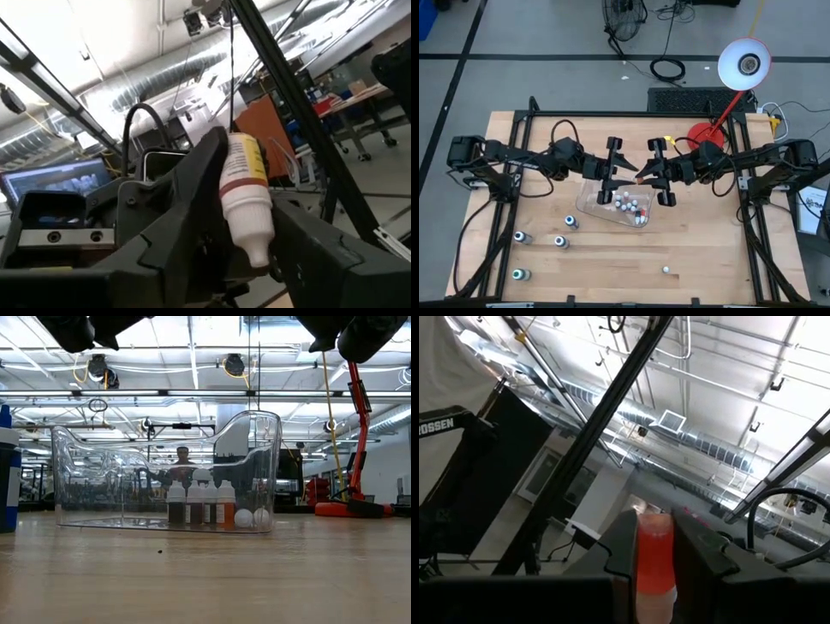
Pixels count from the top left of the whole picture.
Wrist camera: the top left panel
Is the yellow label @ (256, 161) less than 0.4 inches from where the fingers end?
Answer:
no
